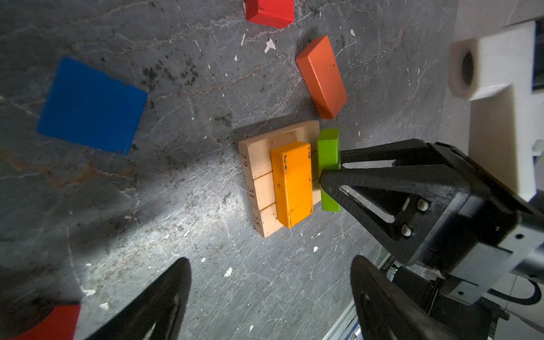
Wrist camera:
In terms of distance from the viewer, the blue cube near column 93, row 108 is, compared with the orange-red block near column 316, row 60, closer.
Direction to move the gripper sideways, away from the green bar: left.
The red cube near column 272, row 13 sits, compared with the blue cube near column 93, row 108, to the right in the photo.
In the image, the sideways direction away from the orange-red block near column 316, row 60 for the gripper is left.
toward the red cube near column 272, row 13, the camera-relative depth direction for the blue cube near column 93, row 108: farther
